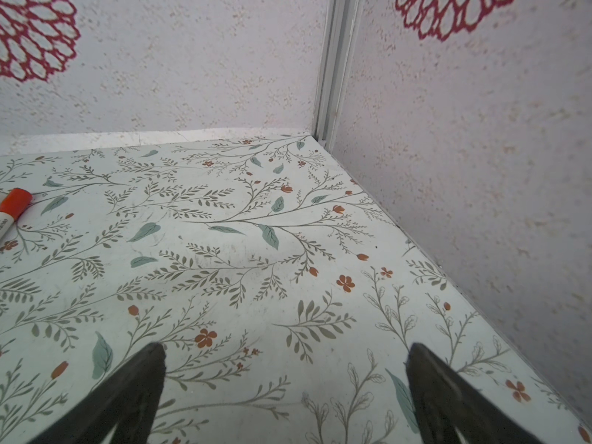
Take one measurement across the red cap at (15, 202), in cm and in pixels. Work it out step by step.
Real size ≈ 2.9 cm
Edges: (7, 213), (25, 190)
Size in the image = √((25 - 7)² + (213 - 190)²) = 29 px
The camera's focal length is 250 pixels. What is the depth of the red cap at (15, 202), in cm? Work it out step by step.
Distance from the camera = focal length × real size / size in the image = 250 × 2.9 / 29 = 25.0 cm
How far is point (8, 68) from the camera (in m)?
0.330
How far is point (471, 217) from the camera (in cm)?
27.4
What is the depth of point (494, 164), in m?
0.246
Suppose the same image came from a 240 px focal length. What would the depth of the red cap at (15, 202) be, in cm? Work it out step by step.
Distance from the camera = focal length × real size / size in the image = 240 × 2.9 / 29 = 24.0 cm
